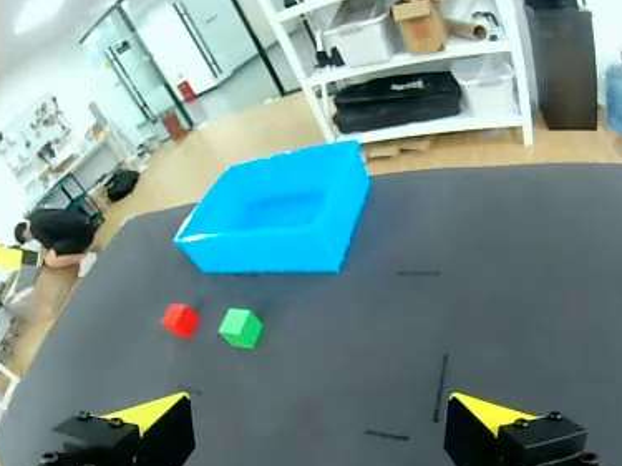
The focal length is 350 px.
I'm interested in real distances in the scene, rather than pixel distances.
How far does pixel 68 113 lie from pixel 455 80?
3.856 meters

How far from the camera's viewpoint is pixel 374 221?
0.428 m

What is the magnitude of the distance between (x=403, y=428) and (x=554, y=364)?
0.132m

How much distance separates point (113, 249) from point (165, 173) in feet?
9.310

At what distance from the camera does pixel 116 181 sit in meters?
2.997

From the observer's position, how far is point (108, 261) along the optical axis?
703 mm

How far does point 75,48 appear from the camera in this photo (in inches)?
121.80

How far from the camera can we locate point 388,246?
386mm

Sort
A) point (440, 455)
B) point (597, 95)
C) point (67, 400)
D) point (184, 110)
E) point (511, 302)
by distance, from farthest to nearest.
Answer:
1. point (184, 110)
2. point (597, 95)
3. point (67, 400)
4. point (511, 302)
5. point (440, 455)

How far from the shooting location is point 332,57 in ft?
5.570

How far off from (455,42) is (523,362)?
1.631 m

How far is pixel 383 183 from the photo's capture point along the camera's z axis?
1.569ft

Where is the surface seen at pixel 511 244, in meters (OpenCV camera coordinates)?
(0.201, 0.007, 0.314)

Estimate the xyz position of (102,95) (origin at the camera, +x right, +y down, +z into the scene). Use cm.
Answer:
(-252.5, -174.9, 349.0)

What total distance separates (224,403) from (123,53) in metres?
4.582

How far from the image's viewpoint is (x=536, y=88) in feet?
5.194

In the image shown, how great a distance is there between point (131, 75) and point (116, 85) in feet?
0.768

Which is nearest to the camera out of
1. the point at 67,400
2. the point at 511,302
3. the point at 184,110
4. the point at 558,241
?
the point at 511,302

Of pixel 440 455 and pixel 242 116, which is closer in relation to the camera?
pixel 440 455

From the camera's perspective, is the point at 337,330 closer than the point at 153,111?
Yes

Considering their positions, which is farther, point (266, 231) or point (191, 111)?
point (191, 111)

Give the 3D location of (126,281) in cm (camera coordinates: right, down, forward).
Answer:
(-34.7, 8.0, 59.3)

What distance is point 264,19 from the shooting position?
10.503ft
